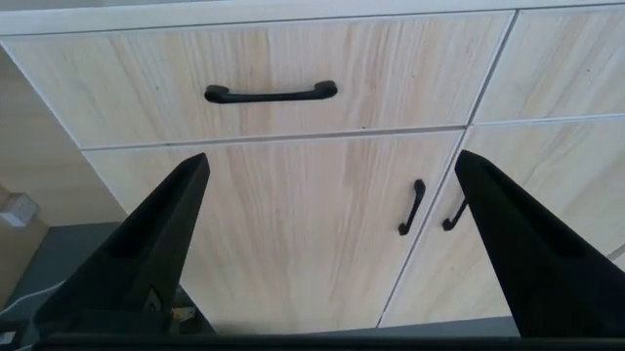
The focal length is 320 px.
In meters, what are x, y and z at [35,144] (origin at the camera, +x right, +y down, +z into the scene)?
(-0.773, -0.096, 0.902)

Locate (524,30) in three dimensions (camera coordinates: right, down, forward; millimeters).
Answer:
(229, -158, 339)

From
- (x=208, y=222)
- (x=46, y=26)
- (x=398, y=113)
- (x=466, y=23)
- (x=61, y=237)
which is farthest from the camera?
(x=61, y=237)

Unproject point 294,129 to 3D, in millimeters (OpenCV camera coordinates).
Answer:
(-19, -60, 394)

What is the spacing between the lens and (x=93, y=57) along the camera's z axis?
28.8cm

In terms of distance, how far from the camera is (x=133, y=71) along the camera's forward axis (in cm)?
30.5

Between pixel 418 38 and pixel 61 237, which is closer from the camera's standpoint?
pixel 418 38

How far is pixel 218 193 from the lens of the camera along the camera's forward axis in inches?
18.87

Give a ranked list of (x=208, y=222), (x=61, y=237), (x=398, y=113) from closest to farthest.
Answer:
(x=398, y=113)
(x=208, y=222)
(x=61, y=237)

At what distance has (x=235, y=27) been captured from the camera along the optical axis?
11.19 inches

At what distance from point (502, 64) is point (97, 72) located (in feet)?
1.409

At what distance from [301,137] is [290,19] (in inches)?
6.04

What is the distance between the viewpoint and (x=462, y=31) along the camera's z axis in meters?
0.325

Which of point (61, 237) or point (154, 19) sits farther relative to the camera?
point (61, 237)

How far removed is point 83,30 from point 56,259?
1.143 meters

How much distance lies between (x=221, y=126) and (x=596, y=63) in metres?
0.456

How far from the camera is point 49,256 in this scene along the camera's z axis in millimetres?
1102

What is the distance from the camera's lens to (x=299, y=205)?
20.70 inches

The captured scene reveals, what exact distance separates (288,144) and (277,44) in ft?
0.462

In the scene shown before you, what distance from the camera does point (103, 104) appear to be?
12.97 inches

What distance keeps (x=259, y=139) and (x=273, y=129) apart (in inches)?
1.02

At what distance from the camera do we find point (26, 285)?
105.0cm

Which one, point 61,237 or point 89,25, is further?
point 61,237
